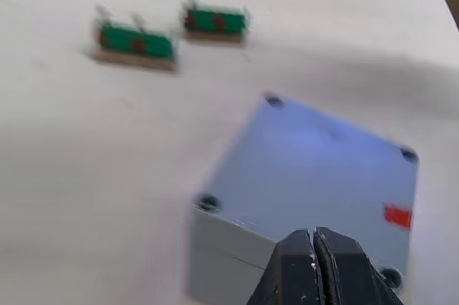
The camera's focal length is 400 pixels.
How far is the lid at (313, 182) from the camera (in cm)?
14.9
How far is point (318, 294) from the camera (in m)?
0.069
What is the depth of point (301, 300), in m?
0.067
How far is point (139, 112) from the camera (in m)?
0.228
